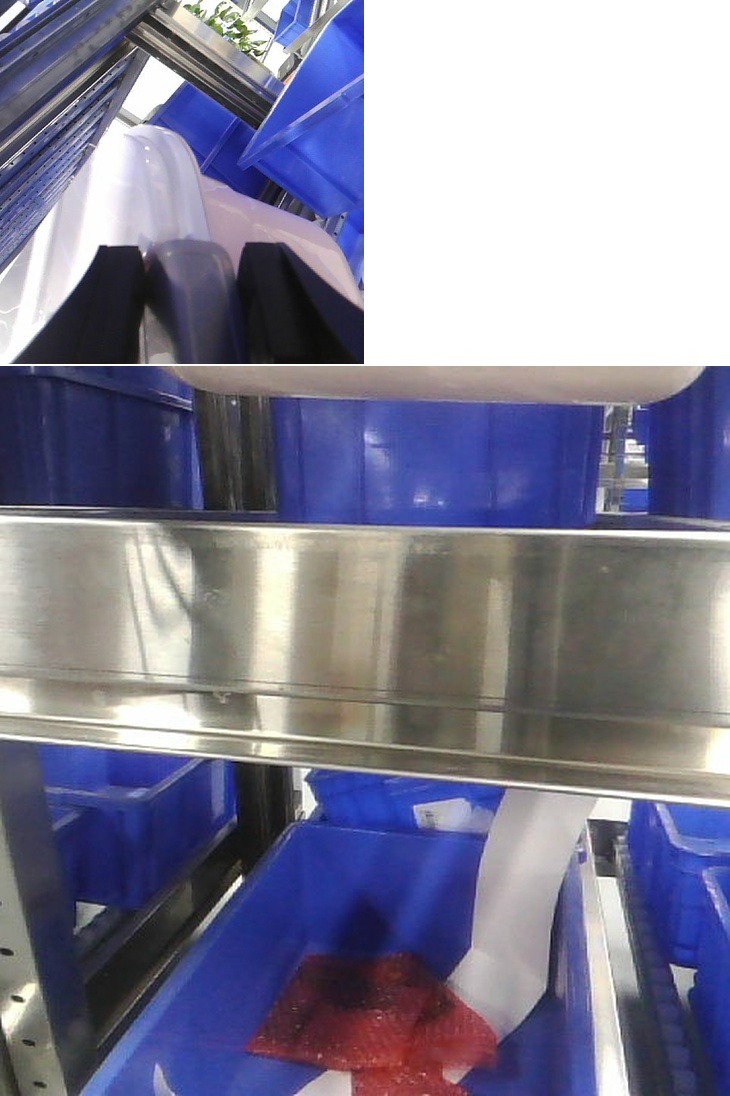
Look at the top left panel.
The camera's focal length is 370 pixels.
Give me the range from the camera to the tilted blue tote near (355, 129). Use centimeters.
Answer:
45.0 cm
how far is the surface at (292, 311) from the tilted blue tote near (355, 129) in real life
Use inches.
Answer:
16.6 in
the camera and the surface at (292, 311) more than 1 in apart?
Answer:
yes
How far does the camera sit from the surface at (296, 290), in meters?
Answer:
0.089 m
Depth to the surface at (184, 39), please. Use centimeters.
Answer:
82.2 cm
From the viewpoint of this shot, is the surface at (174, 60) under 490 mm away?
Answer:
no
